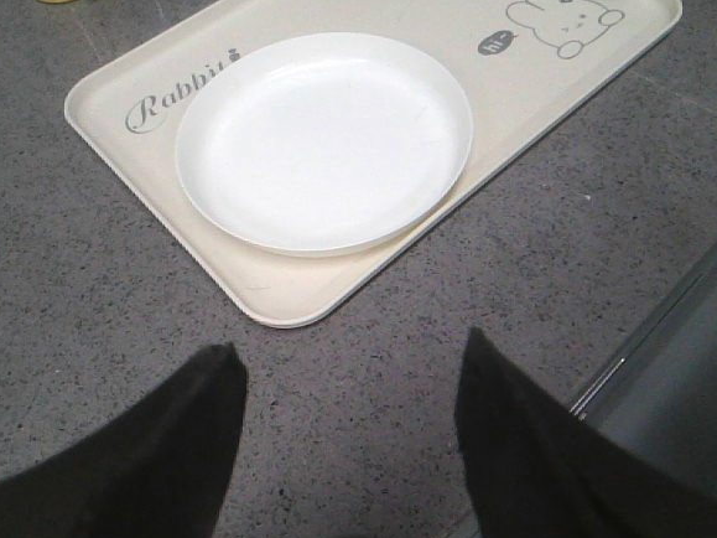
By my estimate, the point at x=300, y=203 is 36 cm from the camera.
By my estimate, the point at x=68, y=40 is 48 cm from the camera.
By my estimate, the point at x=164, y=236 is 37 cm from the camera.
